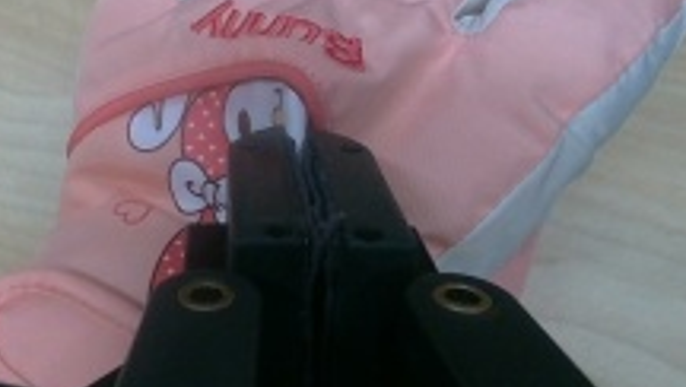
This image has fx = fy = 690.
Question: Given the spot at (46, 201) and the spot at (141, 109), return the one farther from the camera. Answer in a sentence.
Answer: Comparing the spot at (46, 201) with the spot at (141, 109), the object at greater depth is the spot at (46, 201).

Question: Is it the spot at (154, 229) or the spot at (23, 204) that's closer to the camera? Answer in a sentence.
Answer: Between the spot at (154, 229) and the spot at (23, 204), the one that comes first in depth is the spot at (154, 229).

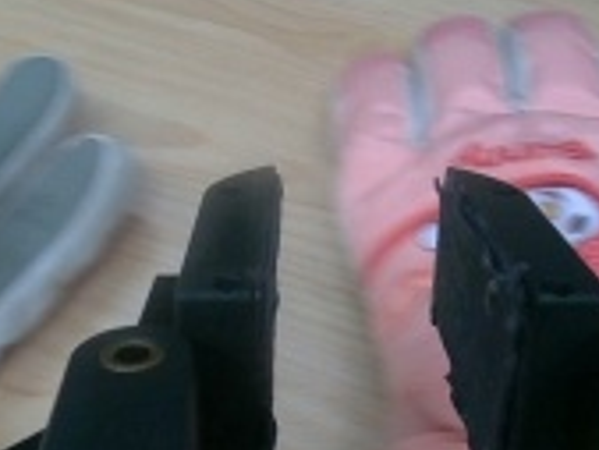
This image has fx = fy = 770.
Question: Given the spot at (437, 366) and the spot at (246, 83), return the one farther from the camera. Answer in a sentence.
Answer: Comparing the spot at (437, 366) with the spot at (246, 83), the object at greater depth is the spot at (246, 83).

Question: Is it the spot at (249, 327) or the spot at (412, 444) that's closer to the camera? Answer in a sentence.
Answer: Between the spot at (249, 327) and the spot at (412, 444), the one that comes first in depth is the spot at (249, 327).

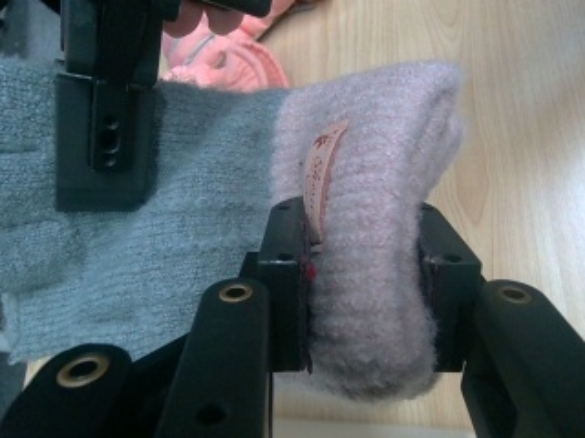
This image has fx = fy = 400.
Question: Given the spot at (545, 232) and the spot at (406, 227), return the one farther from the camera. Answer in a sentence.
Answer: Comparing the spot at (545, 232) with the spot at (406, 227), the object at greater depth is the spot at (545, 232).

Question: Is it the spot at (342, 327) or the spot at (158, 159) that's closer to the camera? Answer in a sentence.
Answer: Between the spot at (342, 327) and the spot at (158, 159), the one that comes first in depth is the spot at (342, 327).

